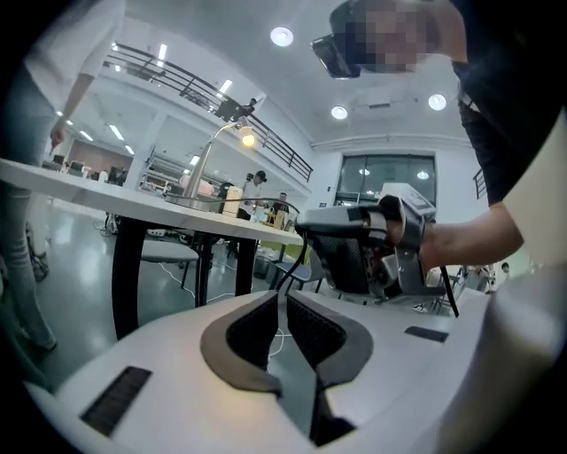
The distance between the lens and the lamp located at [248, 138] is 50.7 cm.
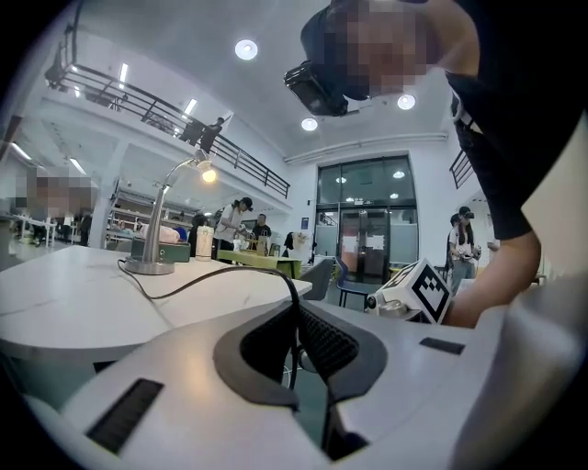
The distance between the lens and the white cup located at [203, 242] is 62.0 cm.
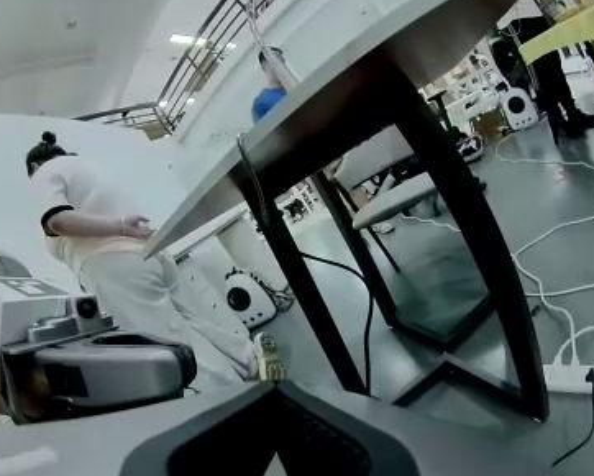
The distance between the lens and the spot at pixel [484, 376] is 48.0 cm.
